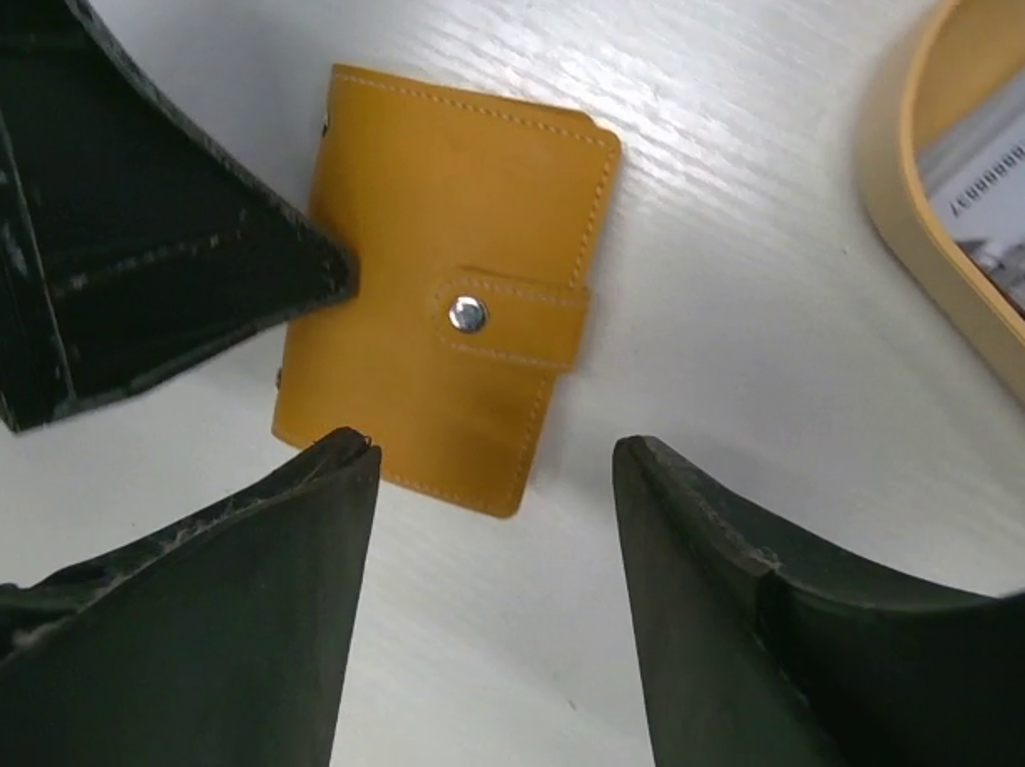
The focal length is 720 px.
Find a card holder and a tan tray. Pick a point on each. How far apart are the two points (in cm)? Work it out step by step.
Card holder: pixel (464, 177), depth ≈ 18.0 cm
Tan tray: pixel (1014, 5), depth ≈ 15.2 cm
Gap across the image ≈ 12.2 cm
Depth gap = 18.0 − 15.2 = 2.8 cm
Total distance = √(gap across the image² + depth gap²) = √(12.2² + 2.8²) = 12.5 cm
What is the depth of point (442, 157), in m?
0.180
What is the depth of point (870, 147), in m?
0.158
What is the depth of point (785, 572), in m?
0.076
